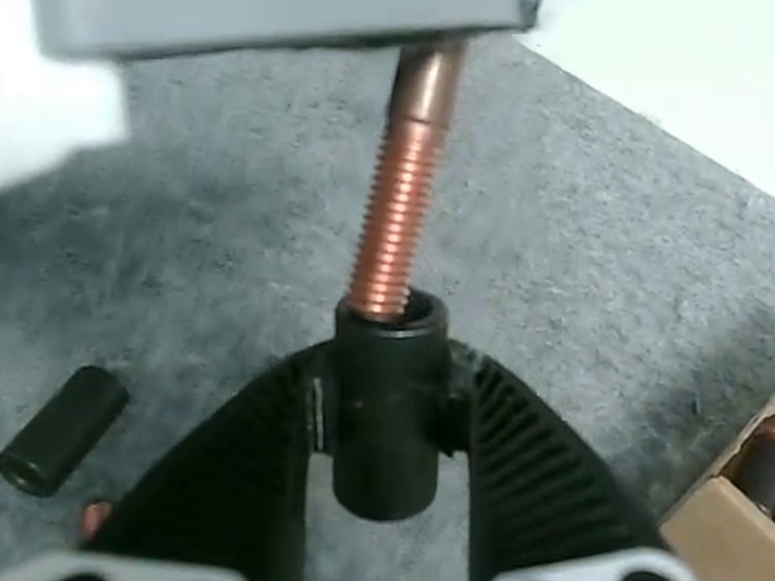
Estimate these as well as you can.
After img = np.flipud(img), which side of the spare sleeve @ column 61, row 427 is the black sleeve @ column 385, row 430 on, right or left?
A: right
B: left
A: right
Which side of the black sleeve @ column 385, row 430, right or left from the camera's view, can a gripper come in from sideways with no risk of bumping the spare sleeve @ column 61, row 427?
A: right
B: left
A: right
